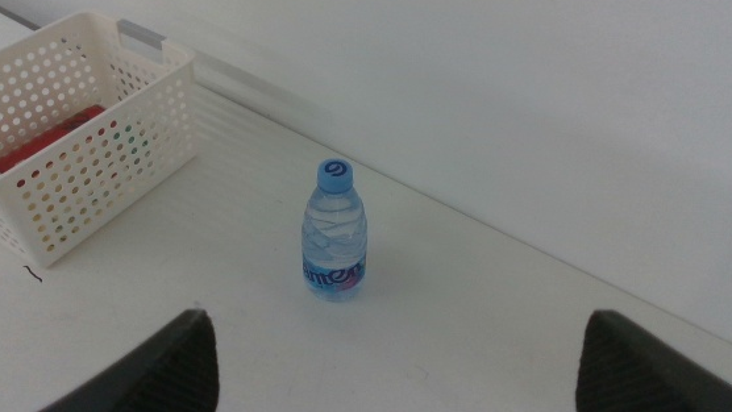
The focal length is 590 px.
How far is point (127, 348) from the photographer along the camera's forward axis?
56.7cm

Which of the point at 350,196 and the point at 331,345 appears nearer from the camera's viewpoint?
the point at 350,196

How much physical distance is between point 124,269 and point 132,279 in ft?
0.059

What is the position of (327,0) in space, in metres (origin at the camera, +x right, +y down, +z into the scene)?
(-0.042, -0.223, 0.644)

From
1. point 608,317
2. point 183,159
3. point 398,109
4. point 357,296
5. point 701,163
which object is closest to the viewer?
point 608,317

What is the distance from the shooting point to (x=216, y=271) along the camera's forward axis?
0.638m

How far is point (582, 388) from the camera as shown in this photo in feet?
0.386

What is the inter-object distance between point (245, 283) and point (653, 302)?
1.423 ft

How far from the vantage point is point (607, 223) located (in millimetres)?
613

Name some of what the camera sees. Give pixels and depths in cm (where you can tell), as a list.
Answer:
- white perforated dustbin [77,130]
- bottle [335,228]: 54.3 cm

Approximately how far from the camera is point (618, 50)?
0.501m

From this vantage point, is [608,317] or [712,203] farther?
[712,203]

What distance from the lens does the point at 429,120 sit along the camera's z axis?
66.4 cm

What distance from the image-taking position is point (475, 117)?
2.052 feet

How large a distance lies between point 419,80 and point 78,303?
41.8 centimetres

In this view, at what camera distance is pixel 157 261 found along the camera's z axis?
64.1 centimetres

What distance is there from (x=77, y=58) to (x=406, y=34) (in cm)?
40.6

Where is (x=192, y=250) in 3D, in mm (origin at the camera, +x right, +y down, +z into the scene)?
(-191, 49, 655)
